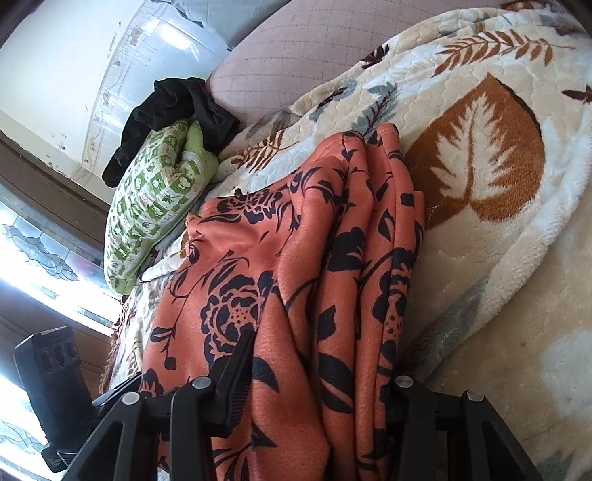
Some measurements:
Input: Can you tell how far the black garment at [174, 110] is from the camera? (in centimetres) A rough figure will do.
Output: 48 centimetres
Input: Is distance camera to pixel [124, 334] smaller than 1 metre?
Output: yes
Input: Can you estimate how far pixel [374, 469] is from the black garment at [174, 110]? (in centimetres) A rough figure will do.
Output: 66 centimetres
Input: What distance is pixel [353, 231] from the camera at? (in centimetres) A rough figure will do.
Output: 11 centimetres
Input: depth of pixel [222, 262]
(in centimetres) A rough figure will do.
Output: 18 centimetres
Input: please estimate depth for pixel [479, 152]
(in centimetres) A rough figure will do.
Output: 13 centimetres
